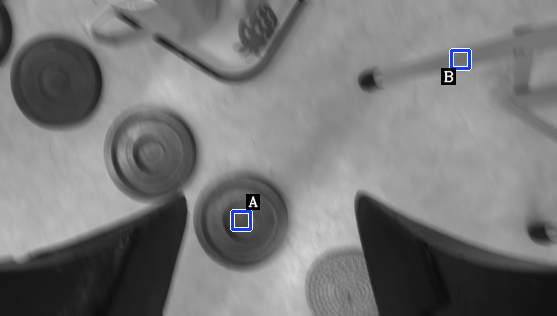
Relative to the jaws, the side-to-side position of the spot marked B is 133 mm right.
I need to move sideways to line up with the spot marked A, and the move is 39 mm left.
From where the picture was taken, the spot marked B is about 199 mm away.
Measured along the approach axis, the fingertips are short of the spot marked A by 79 mm.
